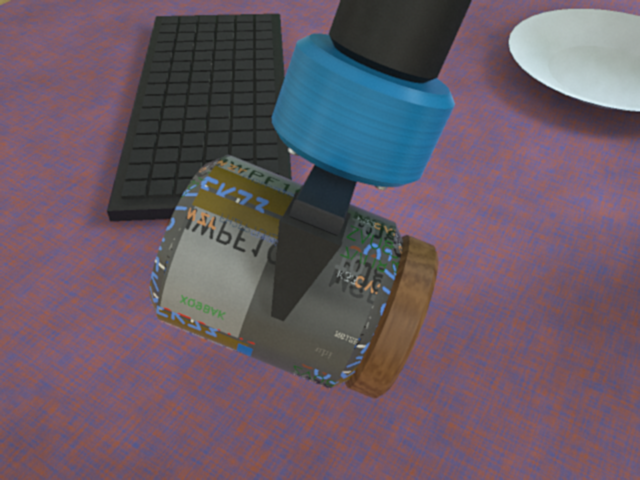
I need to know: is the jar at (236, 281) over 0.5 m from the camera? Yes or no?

No

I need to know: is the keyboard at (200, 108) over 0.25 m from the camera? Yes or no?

Yes

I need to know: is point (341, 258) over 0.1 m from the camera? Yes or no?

Yes

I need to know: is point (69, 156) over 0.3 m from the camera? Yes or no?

Yes

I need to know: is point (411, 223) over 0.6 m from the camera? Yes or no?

No

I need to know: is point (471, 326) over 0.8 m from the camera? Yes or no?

No

